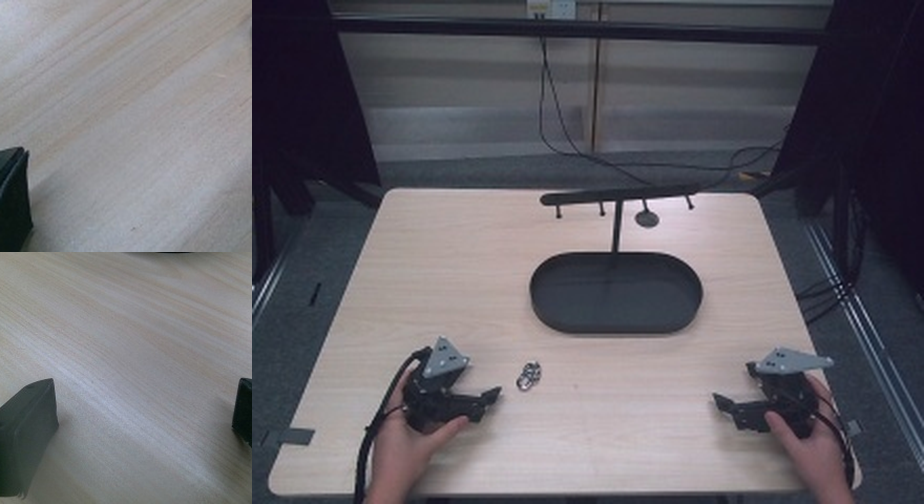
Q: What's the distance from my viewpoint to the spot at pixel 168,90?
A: roughly 130 mm
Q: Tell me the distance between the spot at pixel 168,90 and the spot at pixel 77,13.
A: roughly 50 mm
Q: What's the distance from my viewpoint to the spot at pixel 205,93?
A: roughly 130 mm
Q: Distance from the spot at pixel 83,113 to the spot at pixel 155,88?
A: roughly 26 mm
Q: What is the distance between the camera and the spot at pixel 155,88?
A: roughly 131 mm
